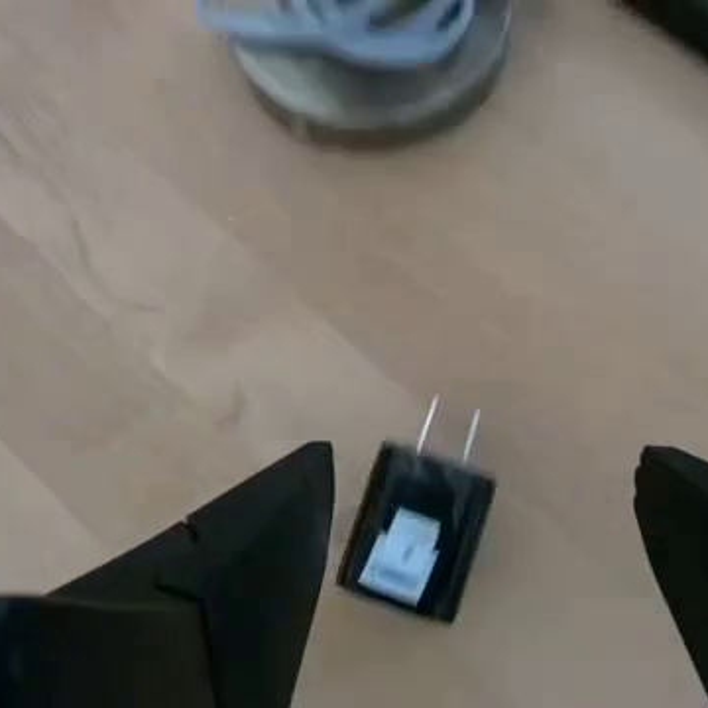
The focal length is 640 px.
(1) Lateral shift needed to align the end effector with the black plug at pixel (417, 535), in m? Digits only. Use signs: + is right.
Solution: -0.012
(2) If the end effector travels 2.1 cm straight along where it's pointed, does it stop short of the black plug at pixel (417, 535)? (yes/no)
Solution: Yes.
